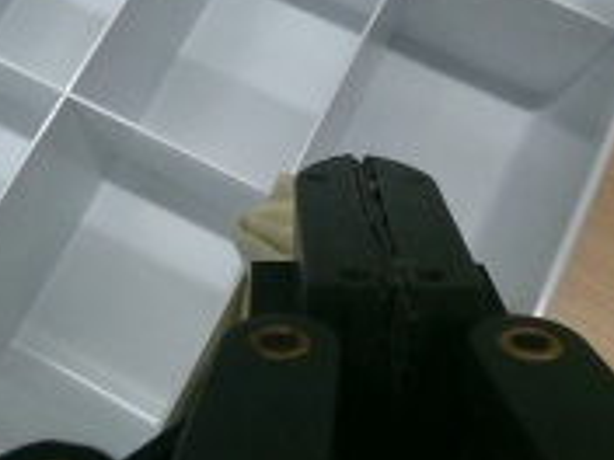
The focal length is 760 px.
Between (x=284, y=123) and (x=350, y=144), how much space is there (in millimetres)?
22

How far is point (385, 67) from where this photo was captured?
0.248m

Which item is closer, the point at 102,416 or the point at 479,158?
the point at 102,416

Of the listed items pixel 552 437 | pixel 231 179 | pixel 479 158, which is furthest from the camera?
pixel 479 158

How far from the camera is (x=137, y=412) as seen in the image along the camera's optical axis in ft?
0.745

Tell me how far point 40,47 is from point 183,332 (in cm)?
10.8

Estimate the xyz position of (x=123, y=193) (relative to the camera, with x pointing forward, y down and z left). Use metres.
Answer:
(0.239, -0.012, 0.058)

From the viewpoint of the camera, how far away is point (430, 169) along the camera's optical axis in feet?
0.792

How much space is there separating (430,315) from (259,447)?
0.027m

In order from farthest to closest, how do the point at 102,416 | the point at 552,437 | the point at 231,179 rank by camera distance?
the point at 102,416 → the point at 231,179 → the point at 552,437

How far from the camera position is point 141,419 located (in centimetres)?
22.6

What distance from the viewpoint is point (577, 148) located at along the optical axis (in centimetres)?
18.7

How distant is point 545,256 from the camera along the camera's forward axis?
16.9 centimetres

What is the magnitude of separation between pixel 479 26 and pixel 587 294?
8.8 centimetres

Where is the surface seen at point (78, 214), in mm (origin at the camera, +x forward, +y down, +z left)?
(233, -5, 70)

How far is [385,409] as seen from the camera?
0.263 ft

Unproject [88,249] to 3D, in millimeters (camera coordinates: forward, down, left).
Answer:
(236, 6, 68)

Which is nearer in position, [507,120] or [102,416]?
[102,416]

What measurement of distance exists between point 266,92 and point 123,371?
98mm

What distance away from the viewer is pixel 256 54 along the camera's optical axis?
249 mm

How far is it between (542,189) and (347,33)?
8.7cm

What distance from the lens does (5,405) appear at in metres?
0.189
